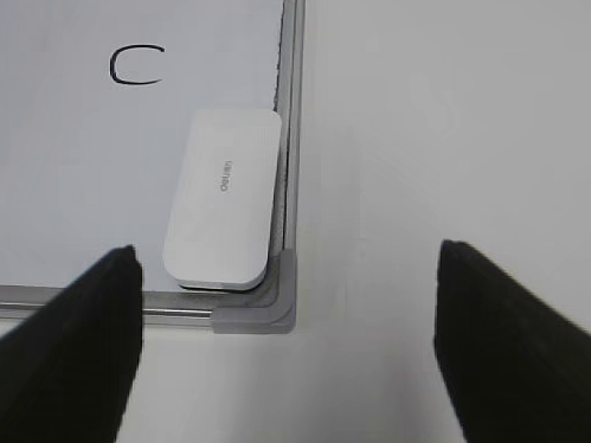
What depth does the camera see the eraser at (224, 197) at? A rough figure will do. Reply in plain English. I'd estimate 353 mm.
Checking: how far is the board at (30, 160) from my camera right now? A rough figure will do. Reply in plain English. That's 403 mm.
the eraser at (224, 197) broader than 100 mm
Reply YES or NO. NO
